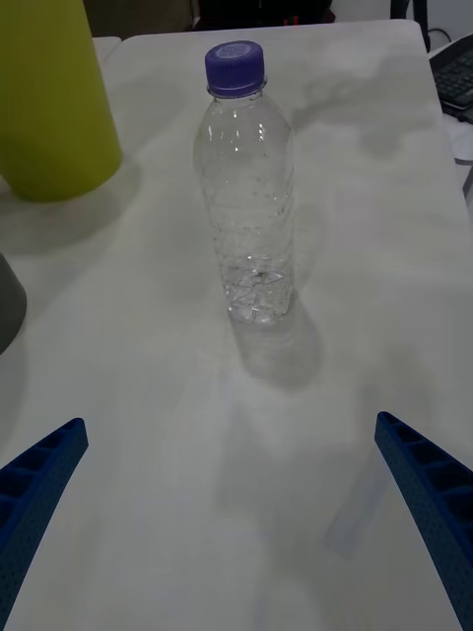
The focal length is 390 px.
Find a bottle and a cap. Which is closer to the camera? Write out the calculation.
Bottle: at (241, 154), depth ≈ 21.9 cm
Cap: at (231, 69), depth ≈ 19.1 cm
Depths: 19.1 < 21.9
Closer to the camera: cap
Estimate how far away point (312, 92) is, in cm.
59.2
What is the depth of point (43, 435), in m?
0.304
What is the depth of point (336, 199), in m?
0.434
